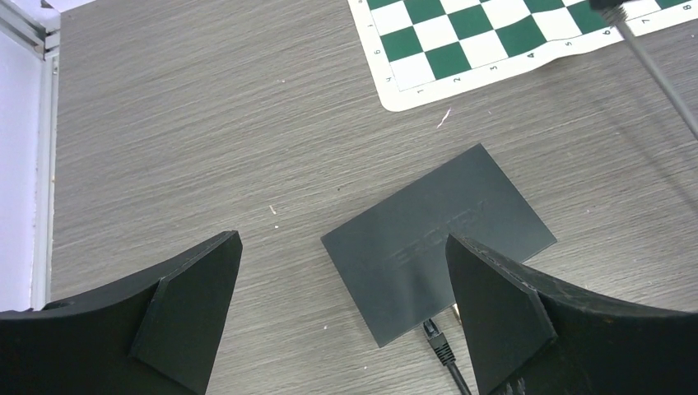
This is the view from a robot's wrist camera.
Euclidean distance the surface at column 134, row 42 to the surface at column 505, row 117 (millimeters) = 449
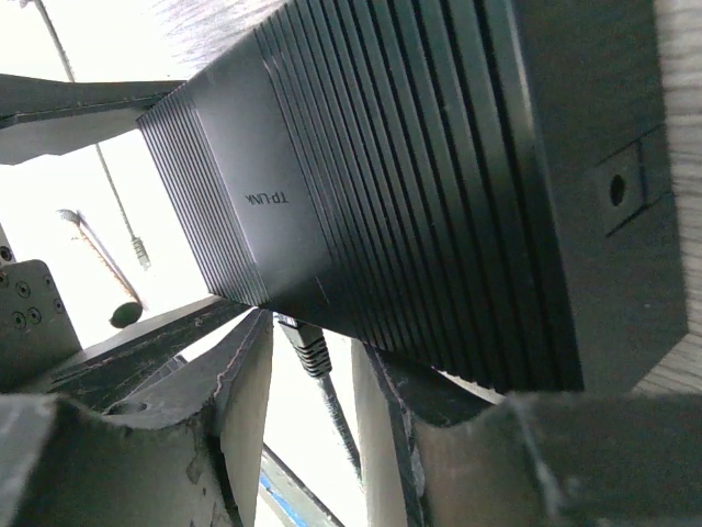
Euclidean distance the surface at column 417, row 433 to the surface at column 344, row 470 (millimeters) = 200
